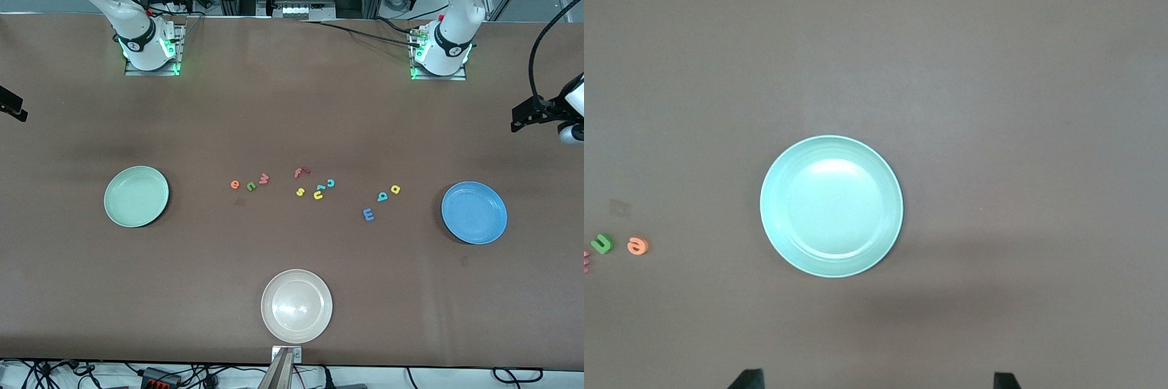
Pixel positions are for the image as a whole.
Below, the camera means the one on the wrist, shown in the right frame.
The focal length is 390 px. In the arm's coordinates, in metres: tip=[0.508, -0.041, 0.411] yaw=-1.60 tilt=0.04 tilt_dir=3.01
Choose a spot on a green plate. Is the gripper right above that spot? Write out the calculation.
Green plate: at (832, 206)
Going straight down, the gripper lands at: (899, 235)
Gap right in the image ≈ -0.094 m
Gap up in the image ≈ 0.043 m
Image right, in the arm's axes = (cos(yaw), sin(yaw)) = (cos(-1.60), sin(-1.60)) = (-0.029, -1.000)
Image up, in the arm's axes = (-sin(yaw), cos(yaw)) = (1.000, -0.029)
Move = gap right · image right + gap up · image up = -0.094 · (-0.029, -1.000) + 0.043 · (1.000, -0.029) = (0.046, 0.093) m
New position = tip + move = (0.508, -0.041) + (0.046, 0.093) = (0.554, 0.052) m
Distance to move = √(0.046² + 0.093²) = 0.104 m
Lined up (within 0.02 m)? 0.104 ≥ 0.02, so no
